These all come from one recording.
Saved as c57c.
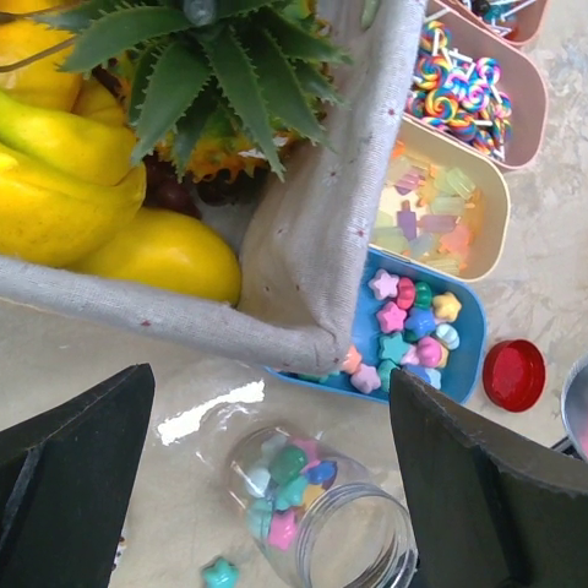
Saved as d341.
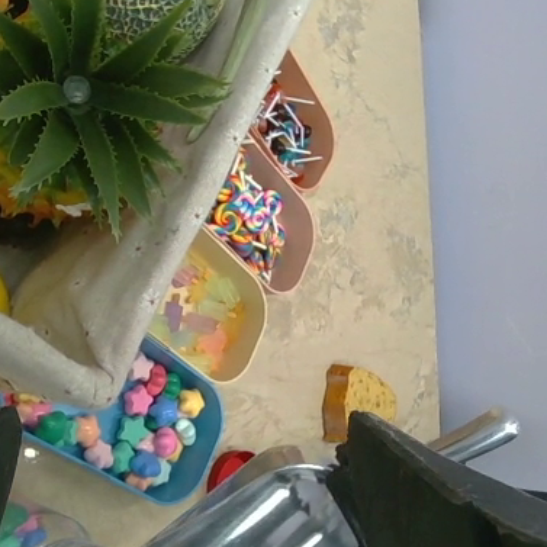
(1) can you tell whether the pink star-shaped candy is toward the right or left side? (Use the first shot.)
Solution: Right.
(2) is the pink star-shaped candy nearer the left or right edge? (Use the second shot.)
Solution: Left.
